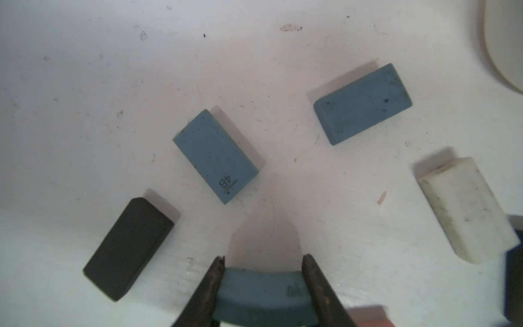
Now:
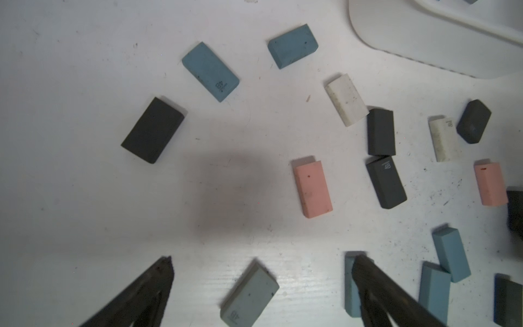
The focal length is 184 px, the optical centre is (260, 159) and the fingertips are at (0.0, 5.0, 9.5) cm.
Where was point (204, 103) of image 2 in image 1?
[205, 203]
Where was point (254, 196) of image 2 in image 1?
out of view
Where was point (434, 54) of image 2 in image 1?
out of view
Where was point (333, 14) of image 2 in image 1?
[446, 35]
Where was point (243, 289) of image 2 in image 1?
out of view
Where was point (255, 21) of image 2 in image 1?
[295, 62]
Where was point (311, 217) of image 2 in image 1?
out of view
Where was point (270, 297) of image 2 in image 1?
out of view
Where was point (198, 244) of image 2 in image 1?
out of view
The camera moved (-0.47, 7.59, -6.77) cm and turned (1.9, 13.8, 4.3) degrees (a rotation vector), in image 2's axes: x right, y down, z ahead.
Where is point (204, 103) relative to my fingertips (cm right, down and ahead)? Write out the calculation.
Same point in image 1: (205, 203)
Lens distortion: small
Corrected for the turn = (205, 203) rotated by (-1.9, -13.8, -4.3) degrees = (155, 221)
Parallax in y = 221 - 103 = 118 px
Pixels from centre = 221 - 159 = 62 px
Depth = (focal length * move down - pixels from centre * move ahead) / parallax = (184 * 7.59 - 62 * (-6.77)) / 118 = (1396.56 - (-419.74)) / 118 = 1816.3 / 118 = 15.4 cm
Right of the camera ≈ -4.6 cm
Down from the camera ≈ -4.4 cm
Offset = (right, down, depth) - fingertips = (-4.6, -4.4, 15.4) - (0.0, 5.0, 9.5) = (-4.6, -9.4, 5.9) cm
Would the fingertips close on that exact spot? no
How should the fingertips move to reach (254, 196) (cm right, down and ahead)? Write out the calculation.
Same point in image 1: out of view, so can't triangulate
Estimated depth ≈ 16.2 cm
Right of the camera ≈ -0.6 cm
Down from the camera ≈ 3.0 cm
Offset = (right, down, depth) - fingertips = (-0.6, 3.0, 16.2) - (0.0, 5.0, 9.5) = (-0.6, -2.0, 6.7) cm
Would the fingertips close on that exact spot? no
